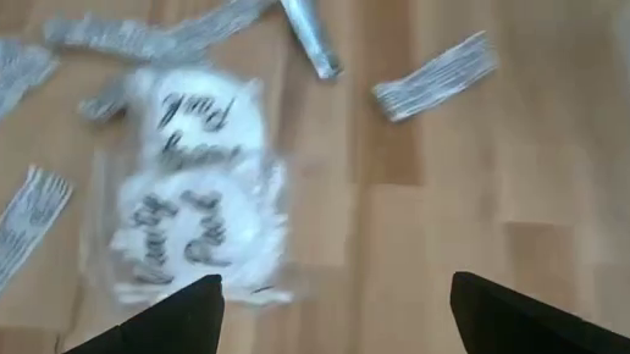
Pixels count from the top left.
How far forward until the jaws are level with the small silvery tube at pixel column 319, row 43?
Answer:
7.3 in
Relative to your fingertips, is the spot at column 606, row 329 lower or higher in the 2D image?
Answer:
Lower
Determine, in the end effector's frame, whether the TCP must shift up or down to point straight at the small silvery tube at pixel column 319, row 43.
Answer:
Up
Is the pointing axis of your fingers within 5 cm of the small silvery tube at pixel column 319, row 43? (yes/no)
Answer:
No
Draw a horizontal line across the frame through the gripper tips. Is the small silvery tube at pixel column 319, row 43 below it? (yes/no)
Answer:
No
